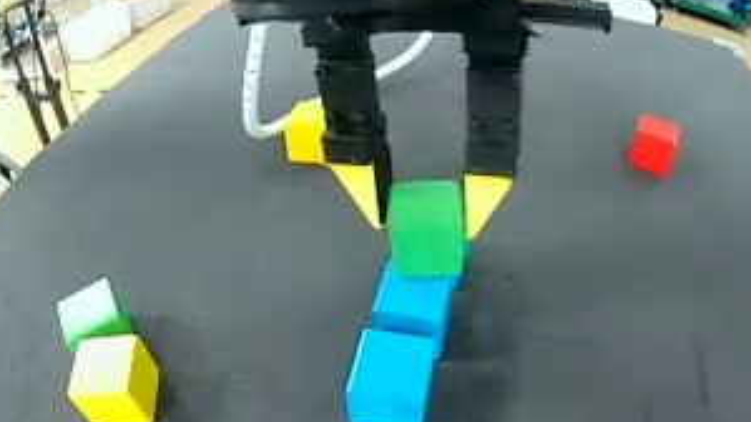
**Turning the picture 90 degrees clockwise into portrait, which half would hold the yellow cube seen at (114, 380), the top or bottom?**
top

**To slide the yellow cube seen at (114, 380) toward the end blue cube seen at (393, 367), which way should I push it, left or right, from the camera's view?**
right

